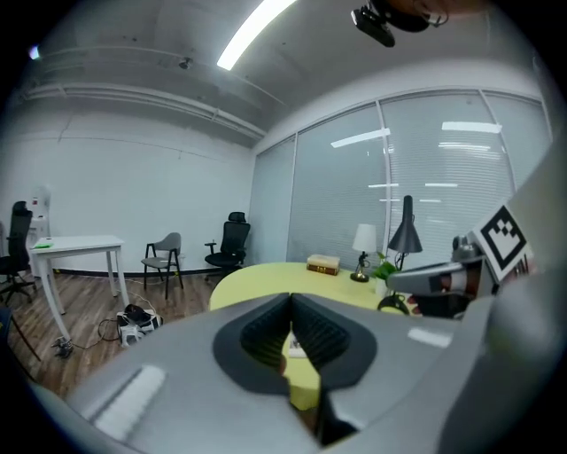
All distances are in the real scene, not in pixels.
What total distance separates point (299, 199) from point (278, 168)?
0.705m

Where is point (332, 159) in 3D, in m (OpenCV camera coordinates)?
(0.493, -0.710, 1.288)

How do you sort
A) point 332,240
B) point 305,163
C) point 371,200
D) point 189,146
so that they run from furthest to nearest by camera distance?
point 189,146 > point 305,163 > point 332,240 > point 371,200

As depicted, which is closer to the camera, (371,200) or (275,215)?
(371,200)

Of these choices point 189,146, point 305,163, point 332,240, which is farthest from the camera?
point 189,146

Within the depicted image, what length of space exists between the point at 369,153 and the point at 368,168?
0.151m

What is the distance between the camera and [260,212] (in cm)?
221.1

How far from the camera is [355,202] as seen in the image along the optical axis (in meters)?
1.107

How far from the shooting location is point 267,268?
93.5 centimetres

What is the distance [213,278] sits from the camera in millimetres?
2027

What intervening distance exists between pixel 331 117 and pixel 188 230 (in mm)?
2645

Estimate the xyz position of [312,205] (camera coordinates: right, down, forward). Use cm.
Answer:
(29.0, -23.1, 145.4)

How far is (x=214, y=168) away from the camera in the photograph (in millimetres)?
2153

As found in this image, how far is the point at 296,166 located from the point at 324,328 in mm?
1817

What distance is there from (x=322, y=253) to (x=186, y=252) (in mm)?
2153

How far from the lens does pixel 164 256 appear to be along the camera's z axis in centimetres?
160.1

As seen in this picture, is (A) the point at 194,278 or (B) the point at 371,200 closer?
(B) the point at 371,200

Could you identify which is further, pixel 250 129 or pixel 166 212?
pixel 250 129

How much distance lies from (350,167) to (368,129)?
426 millimetres

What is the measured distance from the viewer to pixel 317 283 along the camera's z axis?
2.400 ft

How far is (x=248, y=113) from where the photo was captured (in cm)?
225.6

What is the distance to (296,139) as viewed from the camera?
5.500ft

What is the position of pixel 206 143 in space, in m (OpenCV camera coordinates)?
(-1.451, -1.519, 2.005)
